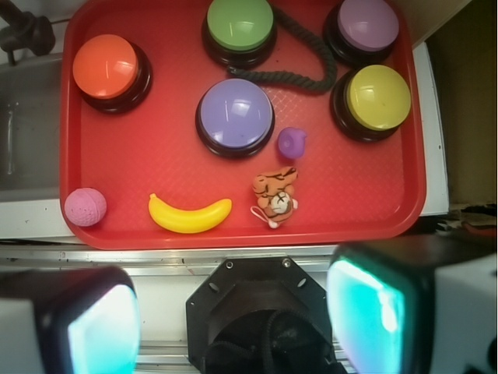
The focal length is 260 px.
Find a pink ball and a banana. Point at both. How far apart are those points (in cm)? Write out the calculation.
Pink ball: pixel (84, 206), depth: about 26.6 cm
Banana: pixel (191, 216), depth: about 27.7 cm
Difference in the image plane: about 11.3 cm
Depth difference = 27.7 - 26.6 = 1.1 cm
Distance = sqrt(difference in the image plane^2 + depth difference^2) = sqrt(11.3^2 + 1.1^2) = 11.4 cm
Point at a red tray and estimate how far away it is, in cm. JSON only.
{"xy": [156, 167], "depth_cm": 29.9}
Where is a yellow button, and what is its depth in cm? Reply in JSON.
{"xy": [379, 97], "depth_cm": 27.5}
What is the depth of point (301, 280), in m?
0.273
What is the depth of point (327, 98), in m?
0.313
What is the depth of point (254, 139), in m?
0.281
